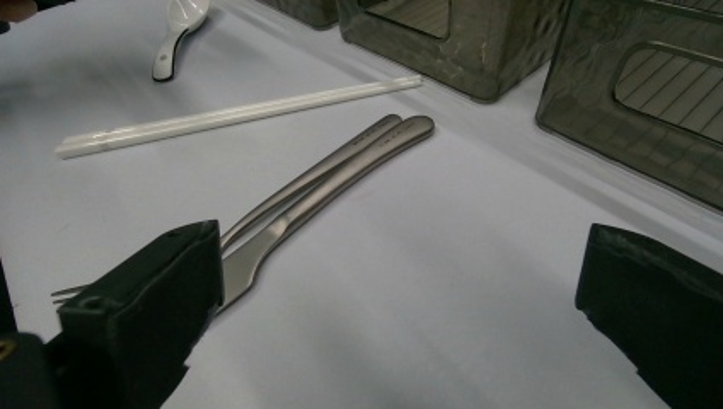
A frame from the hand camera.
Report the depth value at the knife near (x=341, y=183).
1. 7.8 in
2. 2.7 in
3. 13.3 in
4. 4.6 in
1
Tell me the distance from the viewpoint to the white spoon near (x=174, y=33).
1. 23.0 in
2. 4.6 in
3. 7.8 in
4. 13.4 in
4
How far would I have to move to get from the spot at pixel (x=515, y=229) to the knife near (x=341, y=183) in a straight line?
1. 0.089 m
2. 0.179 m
1
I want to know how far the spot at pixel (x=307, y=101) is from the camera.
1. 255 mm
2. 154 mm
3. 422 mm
1
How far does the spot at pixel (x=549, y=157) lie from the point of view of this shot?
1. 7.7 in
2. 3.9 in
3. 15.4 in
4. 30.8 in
1
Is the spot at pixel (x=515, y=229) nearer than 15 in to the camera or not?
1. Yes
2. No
1
